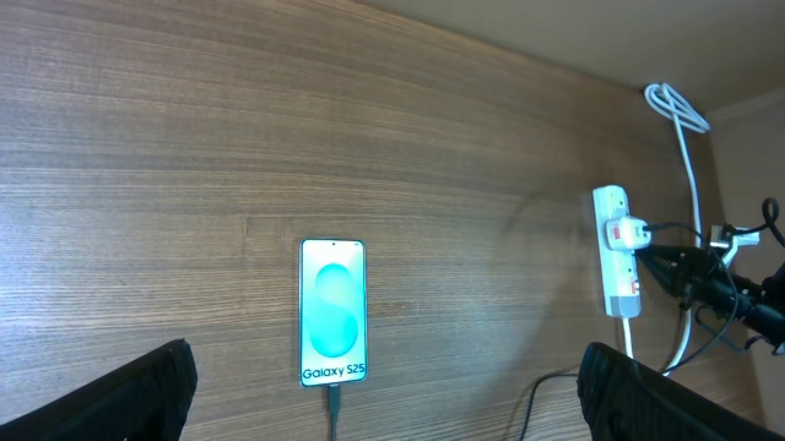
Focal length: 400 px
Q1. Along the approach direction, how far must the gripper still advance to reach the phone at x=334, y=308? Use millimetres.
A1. 257 millimetres along the approach axis.

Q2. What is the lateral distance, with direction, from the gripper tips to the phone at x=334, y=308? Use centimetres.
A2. Roughly 6.1 centimetres to the left.

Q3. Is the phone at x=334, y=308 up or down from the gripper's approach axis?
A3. The gripper should go down.

